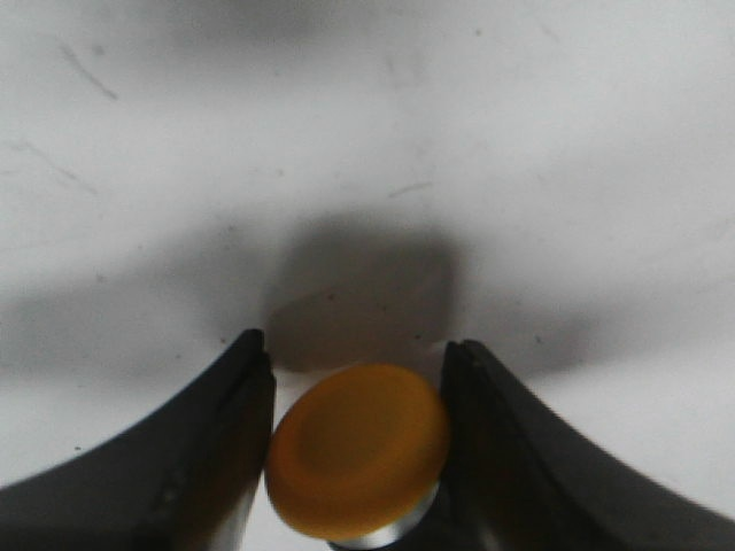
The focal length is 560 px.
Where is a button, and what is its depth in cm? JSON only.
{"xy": [358, 452], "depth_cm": 10.5}
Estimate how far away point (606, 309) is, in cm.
13.7
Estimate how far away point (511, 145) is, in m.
0.12
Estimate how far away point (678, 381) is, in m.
0.15
